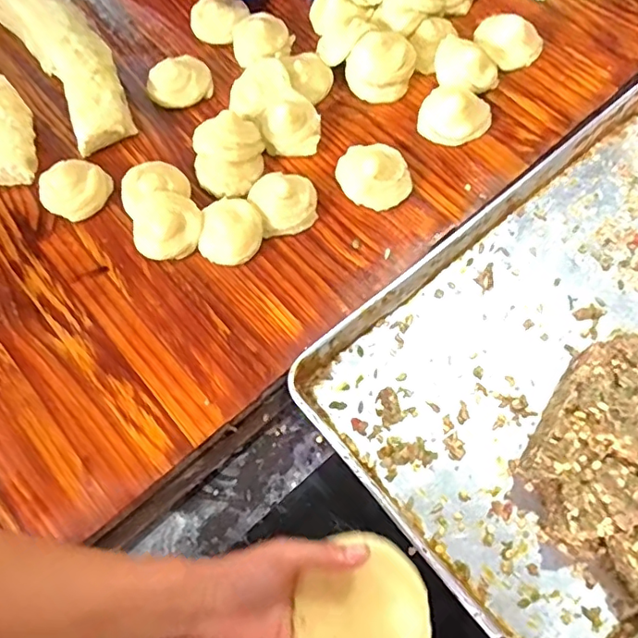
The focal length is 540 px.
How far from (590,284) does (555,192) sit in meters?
0.126

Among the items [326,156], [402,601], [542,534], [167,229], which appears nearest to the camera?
[402,601]

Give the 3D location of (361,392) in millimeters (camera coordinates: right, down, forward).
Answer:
(46, 81, 598)

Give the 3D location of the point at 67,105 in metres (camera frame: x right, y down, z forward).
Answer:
(-0.322, -0.273, 0.695)

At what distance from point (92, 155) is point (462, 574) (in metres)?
0.646

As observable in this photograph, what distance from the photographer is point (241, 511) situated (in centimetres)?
57.7

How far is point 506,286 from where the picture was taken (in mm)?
636

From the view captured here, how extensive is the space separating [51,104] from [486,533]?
76.5 cm

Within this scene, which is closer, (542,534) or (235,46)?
(542,534)

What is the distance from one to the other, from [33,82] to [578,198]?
0.749m

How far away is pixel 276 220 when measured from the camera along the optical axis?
24.99 inches

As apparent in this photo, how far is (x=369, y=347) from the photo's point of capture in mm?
616

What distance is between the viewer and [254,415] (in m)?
0.595

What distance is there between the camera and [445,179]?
65.8cm

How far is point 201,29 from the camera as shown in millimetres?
764

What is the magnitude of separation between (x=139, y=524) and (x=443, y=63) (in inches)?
25.86

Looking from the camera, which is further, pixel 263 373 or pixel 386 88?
pixel 386 88

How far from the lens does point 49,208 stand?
2.191ft

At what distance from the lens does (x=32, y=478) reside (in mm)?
554

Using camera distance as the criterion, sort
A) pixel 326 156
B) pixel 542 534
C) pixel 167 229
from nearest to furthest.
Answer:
pixel 542 534, pixel 167 229, pixel 326 156

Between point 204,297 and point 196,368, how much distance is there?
0.280ft

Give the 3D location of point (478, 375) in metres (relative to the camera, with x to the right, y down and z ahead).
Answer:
(0.176, 0.063, 0.599)

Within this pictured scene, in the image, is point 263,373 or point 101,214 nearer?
point 263,373
